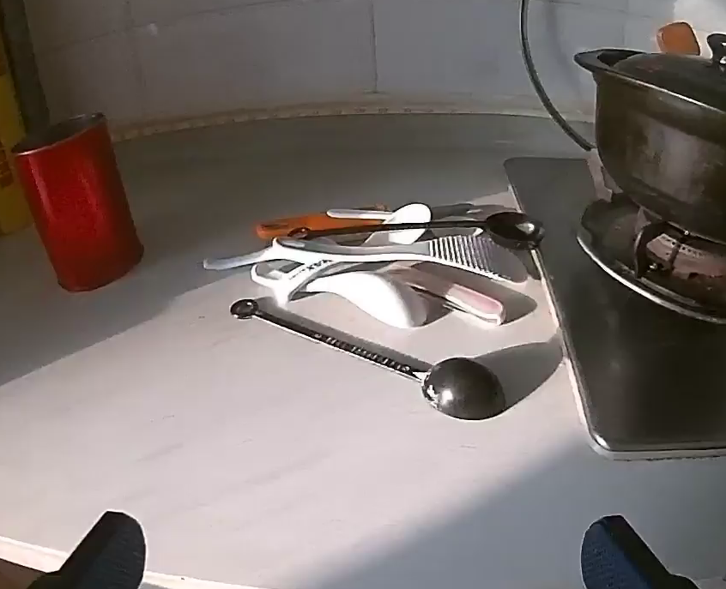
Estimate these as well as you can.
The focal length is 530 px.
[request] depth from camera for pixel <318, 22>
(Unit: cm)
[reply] 55.9 centimetres
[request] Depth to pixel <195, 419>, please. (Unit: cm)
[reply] 29.5 centimetres
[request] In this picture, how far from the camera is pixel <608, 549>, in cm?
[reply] 8.9 centimetres
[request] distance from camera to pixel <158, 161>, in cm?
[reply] 65.3 centimetres
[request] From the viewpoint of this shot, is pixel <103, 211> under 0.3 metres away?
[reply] No
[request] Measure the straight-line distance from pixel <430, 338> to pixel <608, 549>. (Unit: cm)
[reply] 25.3 centimetres
